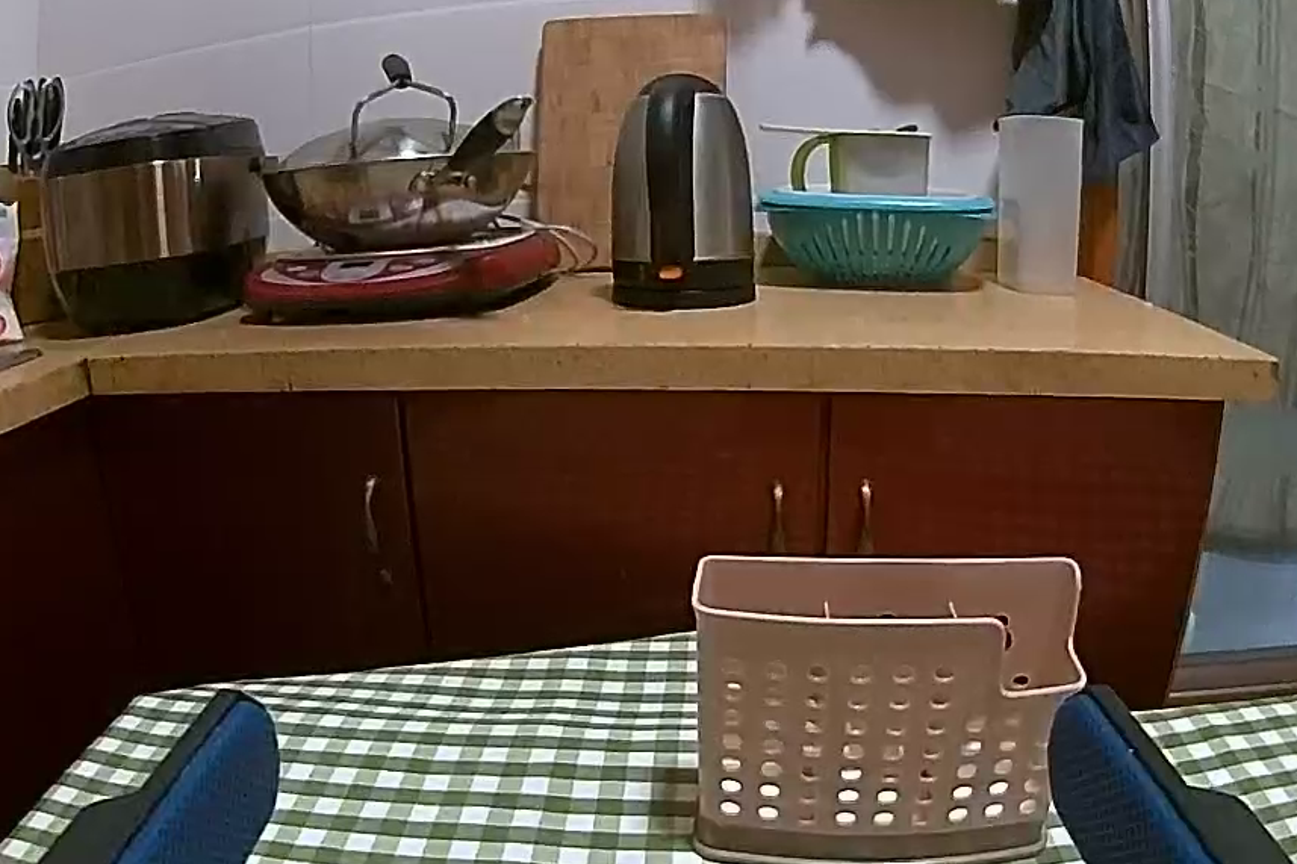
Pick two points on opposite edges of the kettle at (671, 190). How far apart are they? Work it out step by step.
Real size ≈ 14.0 cm
Edge pixels: (613, 192), (750, 189)
Size in pixels = sqrt((750 - 613)^2 + (192 - 189)^2) = 137 px
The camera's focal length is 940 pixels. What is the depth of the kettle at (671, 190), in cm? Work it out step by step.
Distance from the camera = focal length * real size / size in pixels = 940 * 14.0 / 137 = 96.1 cm
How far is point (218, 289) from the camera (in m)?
0.995
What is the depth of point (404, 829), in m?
0.462
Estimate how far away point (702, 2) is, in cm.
120.5
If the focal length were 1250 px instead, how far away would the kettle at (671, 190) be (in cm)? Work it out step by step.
Distance from the camera = focal length * real size / size in pixels = 1250 * 14.0 / 137 = 127.7 cm
